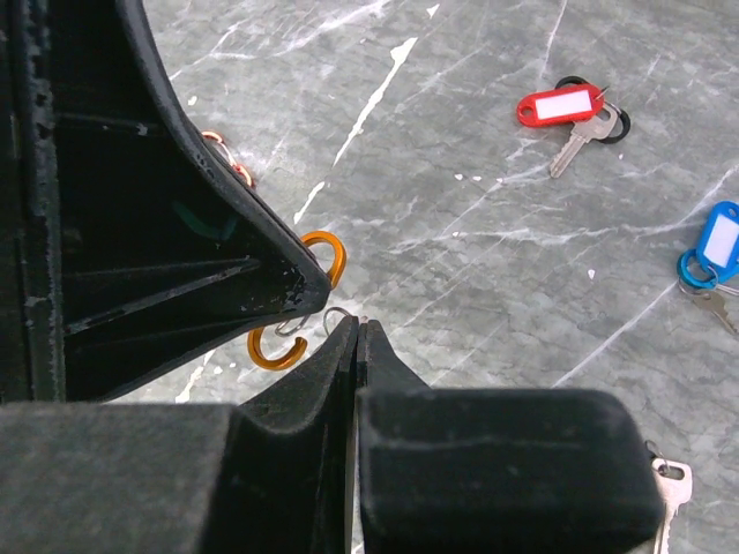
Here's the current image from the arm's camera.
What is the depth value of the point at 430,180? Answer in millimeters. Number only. 269
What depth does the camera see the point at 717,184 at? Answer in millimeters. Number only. 263
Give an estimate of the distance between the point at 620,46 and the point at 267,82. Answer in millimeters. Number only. 225
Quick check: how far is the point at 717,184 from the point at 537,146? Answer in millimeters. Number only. 107
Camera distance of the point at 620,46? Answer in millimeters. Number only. 284
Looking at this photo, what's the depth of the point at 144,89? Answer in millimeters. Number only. 69
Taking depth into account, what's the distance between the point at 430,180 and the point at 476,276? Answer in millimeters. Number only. 63
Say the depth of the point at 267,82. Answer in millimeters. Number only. 286
